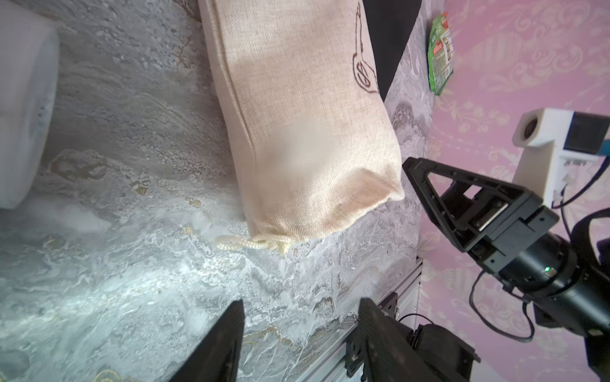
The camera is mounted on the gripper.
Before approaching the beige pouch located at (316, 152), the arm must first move 0.3 inches right and 1.8 inches up.
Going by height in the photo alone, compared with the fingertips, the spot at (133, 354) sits lower.
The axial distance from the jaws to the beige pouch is 2.5 inches.
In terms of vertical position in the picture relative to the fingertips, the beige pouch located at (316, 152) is further up.
